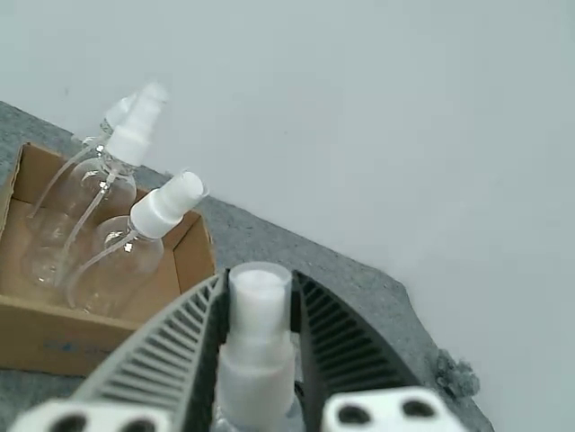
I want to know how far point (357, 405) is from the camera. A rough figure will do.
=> 7 centimeters
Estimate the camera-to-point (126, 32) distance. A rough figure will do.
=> 41 centimeters
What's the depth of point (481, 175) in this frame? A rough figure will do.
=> 70 centimeters
